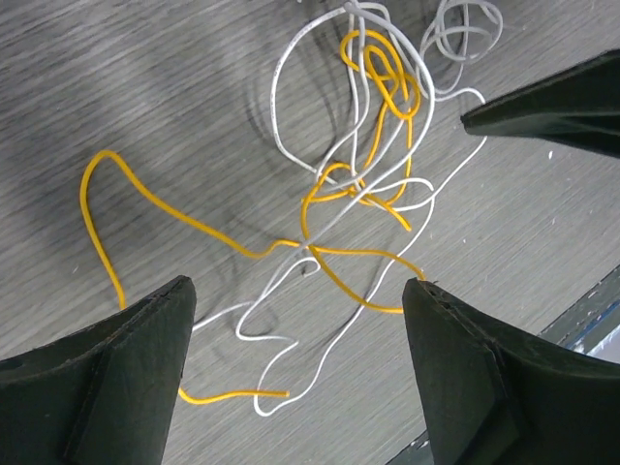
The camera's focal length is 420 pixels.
> the spot at column 426, row 107 or the spot at column 118, row 386 nearer to camera
The spot at column 118, row 386
> the spot at column 468, row 245 or the spot at column 531, row 252 nearer to camera
The spot at column 468, row 245
> the spot at column 582, row 44 or the spot at column 523, row 356 nearer to camera
The spot at column 523, row 356
> What's the z-distance of the spot at column 255, row 100 from the camera?
Approximately 6.2 in
> How far apart, point to point, are the spot at column 582, row 44 and the spot at column 531, row 252?
Approximately 5.6 in
> How far is it from the spot at column 523, row 356 over to the spot at column 468, row 245?
Approximately 7.9 in
